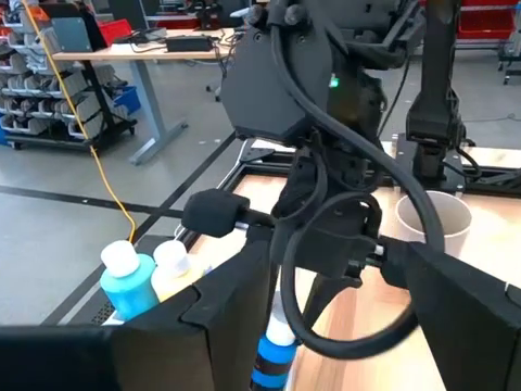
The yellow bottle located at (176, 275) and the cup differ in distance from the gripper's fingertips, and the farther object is the cup.
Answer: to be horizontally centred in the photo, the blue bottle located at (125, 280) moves right.
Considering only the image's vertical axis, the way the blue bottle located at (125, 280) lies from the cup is down.
